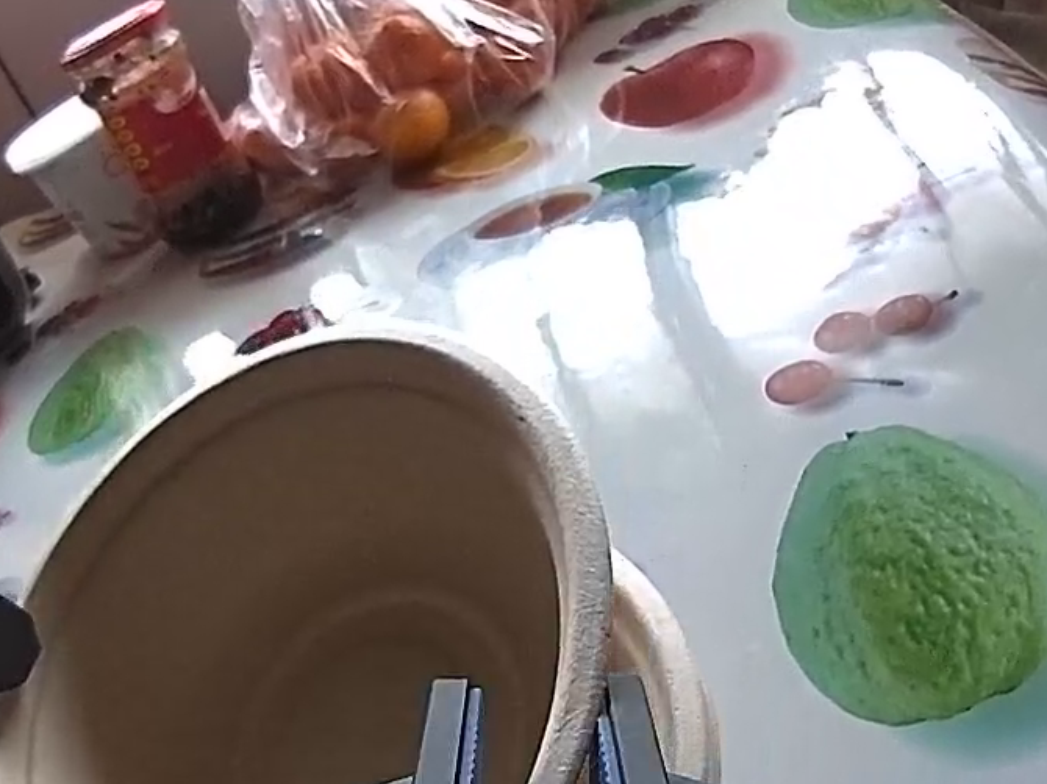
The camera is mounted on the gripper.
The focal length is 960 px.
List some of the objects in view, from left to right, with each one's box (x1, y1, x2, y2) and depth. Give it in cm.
white cup: [3, 97, 155, 258]; 49.6 cm
orange fruit: [361, 9, 461, 95]; 46.3 cm
orange fruit: [369, 89, 453, 170]; 46.9 cm

